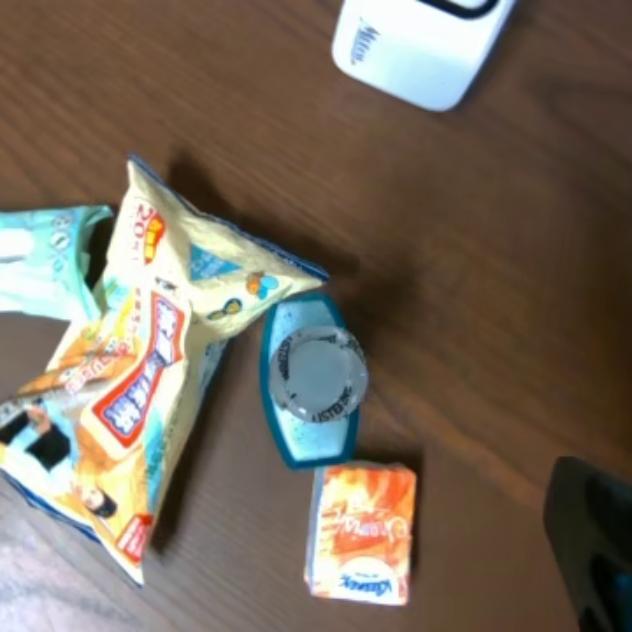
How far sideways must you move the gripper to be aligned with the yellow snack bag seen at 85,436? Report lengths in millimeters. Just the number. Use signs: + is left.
84

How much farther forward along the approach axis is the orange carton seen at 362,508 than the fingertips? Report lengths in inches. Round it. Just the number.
7

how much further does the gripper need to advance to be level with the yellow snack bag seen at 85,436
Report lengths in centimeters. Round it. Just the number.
17

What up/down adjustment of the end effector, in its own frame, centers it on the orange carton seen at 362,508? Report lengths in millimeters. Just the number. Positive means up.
-154

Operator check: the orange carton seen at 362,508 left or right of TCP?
right

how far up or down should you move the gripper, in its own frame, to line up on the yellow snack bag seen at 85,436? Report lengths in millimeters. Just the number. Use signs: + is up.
-113

